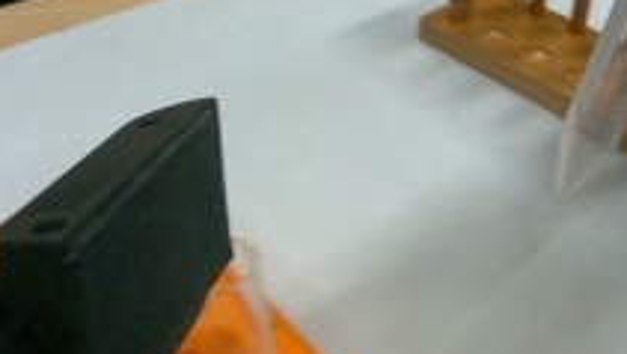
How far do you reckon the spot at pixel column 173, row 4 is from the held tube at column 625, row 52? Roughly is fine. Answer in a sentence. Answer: The distance is about 34 cm.
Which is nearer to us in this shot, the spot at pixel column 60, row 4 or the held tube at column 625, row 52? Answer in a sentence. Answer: The held tube at column 625, row 52 is nearer the lens.
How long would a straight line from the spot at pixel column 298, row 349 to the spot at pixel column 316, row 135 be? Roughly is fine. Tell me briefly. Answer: ~16 cm
